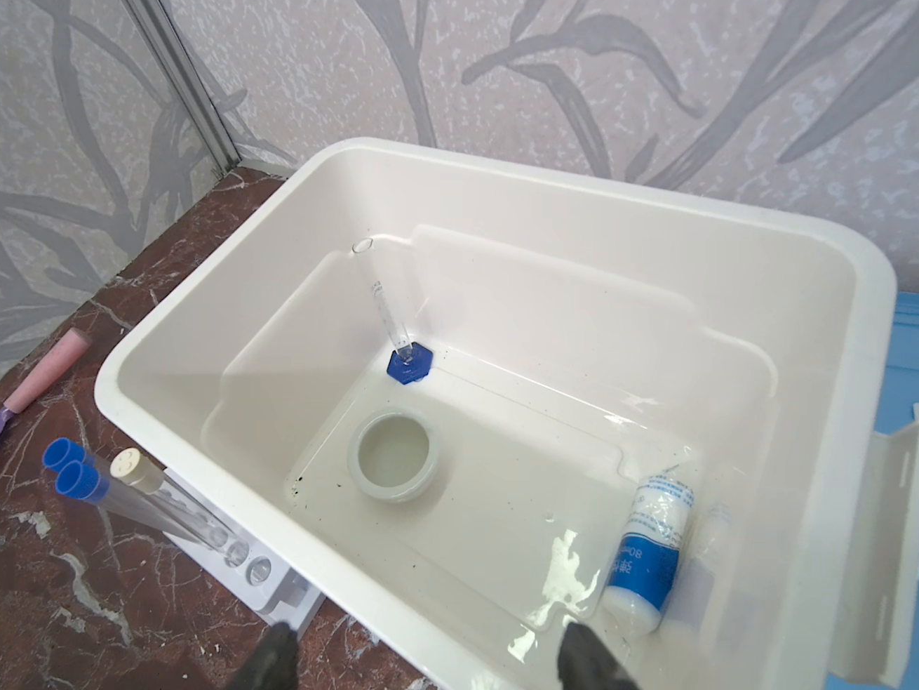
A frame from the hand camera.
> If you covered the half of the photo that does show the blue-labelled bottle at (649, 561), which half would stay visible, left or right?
left
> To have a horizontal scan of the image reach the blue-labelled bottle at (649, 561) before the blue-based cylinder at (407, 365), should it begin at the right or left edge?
right
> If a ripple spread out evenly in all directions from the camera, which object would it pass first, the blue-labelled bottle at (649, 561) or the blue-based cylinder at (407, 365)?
the blue-labelled bottle
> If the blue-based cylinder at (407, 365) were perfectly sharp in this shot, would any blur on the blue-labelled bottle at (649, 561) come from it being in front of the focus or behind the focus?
in front of the focus
